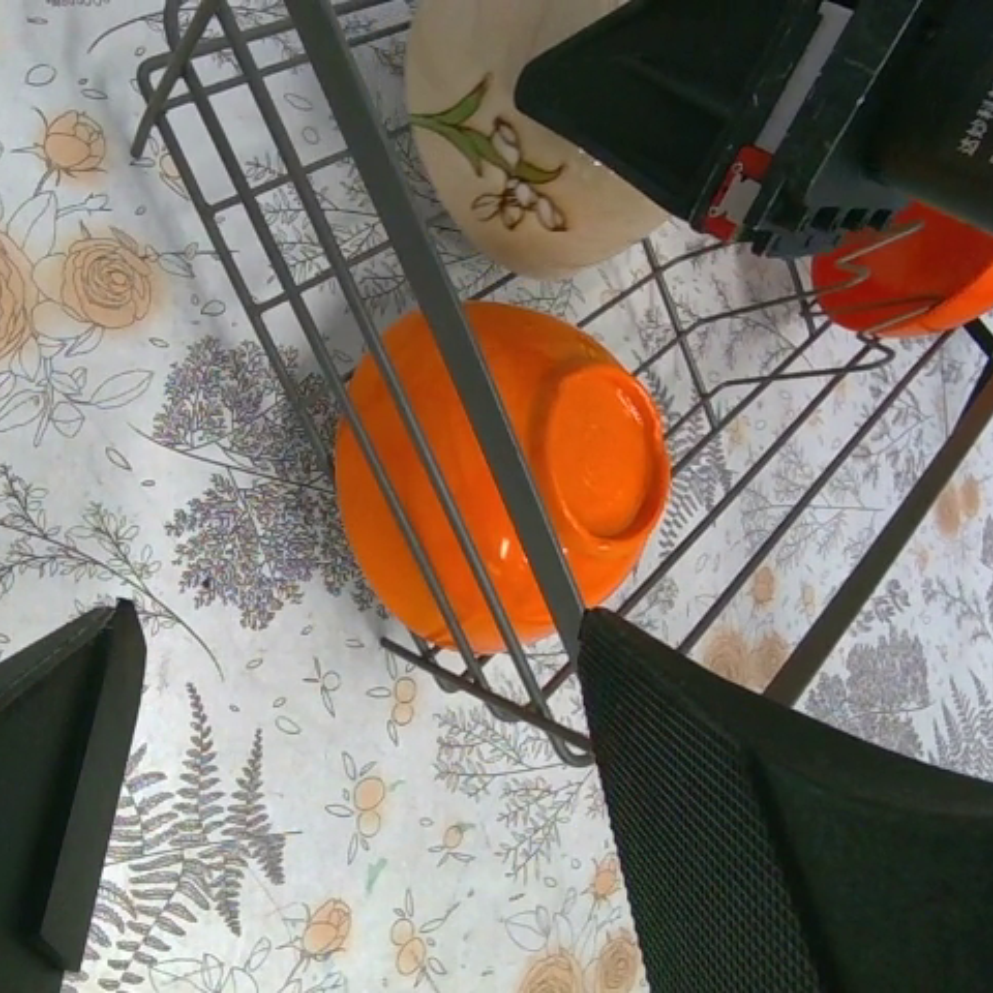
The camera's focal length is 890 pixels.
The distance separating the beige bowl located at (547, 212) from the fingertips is nineteen centimetres.
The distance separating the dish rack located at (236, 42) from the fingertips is sixteen centimetres.
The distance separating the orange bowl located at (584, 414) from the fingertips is thirteen centimetres.
